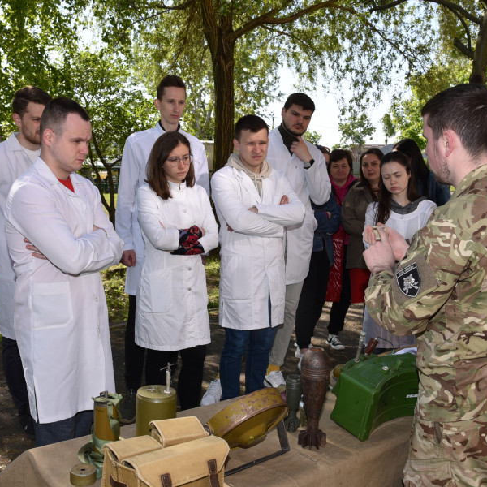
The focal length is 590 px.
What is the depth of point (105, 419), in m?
2.19
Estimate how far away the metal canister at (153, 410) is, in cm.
228.9
